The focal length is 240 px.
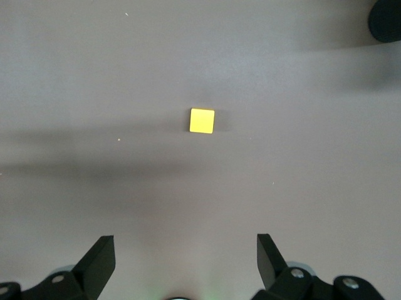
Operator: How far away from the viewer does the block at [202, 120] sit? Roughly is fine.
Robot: 517 mm
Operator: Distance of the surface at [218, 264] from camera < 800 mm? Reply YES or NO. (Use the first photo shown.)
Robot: YES
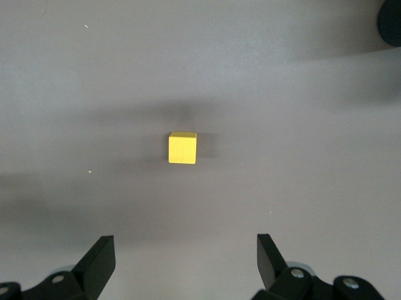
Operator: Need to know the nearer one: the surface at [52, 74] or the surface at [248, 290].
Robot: the surface at [52, 74]
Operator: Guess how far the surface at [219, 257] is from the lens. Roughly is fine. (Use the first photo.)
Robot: 652 mm
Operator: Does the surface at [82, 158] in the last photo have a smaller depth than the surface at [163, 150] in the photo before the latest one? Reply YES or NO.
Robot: YES
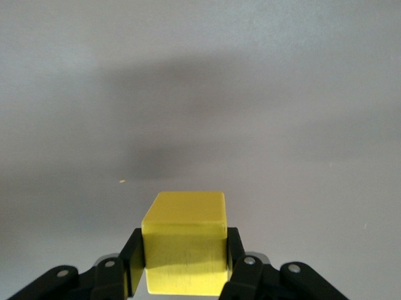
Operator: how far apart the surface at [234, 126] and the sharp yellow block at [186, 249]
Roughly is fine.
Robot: 222 mm
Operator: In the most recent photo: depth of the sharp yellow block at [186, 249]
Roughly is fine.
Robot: 137 mm
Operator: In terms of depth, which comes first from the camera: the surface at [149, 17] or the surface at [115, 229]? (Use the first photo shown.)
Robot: the surface at [149, 17]
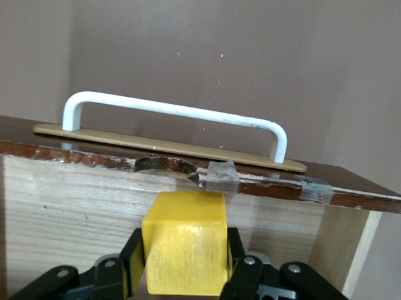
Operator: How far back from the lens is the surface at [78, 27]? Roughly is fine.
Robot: 288 mm
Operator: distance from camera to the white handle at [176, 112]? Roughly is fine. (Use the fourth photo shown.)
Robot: 173 mm
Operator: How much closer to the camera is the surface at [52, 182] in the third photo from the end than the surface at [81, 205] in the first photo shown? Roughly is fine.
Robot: 113 mm
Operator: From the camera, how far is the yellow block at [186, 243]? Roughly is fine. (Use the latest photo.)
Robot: 138 mm
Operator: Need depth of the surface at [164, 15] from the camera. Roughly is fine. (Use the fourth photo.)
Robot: 289 mm
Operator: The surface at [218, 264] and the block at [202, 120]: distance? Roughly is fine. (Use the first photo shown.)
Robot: 403 mm
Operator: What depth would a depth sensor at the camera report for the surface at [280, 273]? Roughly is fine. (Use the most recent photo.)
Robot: 110 mm
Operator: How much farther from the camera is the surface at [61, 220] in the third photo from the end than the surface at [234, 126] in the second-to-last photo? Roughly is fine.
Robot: 196 mm
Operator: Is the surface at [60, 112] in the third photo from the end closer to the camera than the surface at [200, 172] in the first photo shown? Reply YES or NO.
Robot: YES
